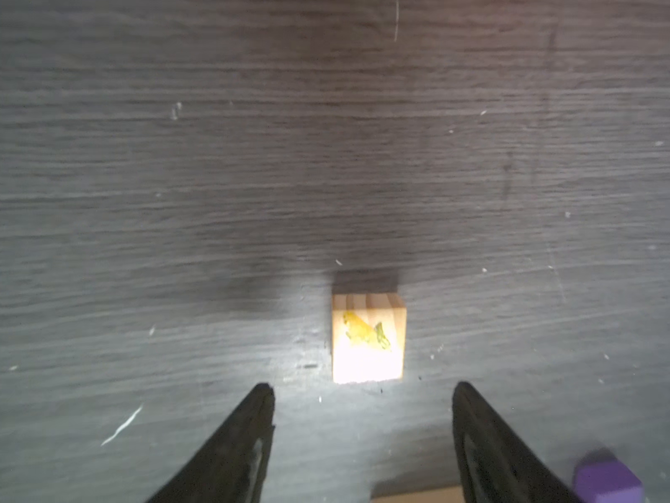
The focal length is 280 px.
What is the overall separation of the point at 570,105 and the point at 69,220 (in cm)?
19.8

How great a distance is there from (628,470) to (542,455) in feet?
0.179

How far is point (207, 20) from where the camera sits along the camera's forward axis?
94mm

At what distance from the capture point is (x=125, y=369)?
124mm

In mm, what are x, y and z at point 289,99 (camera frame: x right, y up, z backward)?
(-16, 51, -101)

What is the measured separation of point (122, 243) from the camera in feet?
0.364

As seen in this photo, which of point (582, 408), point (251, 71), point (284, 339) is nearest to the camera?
point (251, 71)

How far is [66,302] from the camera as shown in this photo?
4.55 inches

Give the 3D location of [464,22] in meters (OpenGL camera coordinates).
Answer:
(0.048, 0.079, -0.097)

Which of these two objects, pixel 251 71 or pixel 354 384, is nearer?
pixel 251 71

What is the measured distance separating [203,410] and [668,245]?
235 mm

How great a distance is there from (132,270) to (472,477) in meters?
0.128

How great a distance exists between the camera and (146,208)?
10.8 cm

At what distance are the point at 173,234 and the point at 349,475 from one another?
0.451 ft

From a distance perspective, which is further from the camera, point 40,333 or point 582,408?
point 582,408

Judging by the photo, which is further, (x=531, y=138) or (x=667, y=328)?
(x=667, y=328)

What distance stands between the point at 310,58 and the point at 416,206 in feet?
0.212

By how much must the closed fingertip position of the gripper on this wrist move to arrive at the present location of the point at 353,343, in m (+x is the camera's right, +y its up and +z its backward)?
(0.000, 0.016, -0.008)

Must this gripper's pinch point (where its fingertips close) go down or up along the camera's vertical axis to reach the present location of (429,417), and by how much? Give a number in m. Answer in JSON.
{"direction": "down", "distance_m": 0.031}

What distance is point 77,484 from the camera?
0.137 metres

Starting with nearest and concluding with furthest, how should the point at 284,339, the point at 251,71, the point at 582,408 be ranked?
the point at 251,71 < the point at 284,339 < the point at 582,408

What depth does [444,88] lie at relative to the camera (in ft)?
0.338

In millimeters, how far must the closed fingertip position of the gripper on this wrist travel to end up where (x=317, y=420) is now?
52

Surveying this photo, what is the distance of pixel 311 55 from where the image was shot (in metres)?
0.098

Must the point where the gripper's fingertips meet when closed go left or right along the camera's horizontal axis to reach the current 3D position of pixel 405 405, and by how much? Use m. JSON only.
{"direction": "right", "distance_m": 0.028}

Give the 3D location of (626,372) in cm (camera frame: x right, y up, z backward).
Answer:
(16.3, -6.3, -14.5)

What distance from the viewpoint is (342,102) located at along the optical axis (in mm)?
102
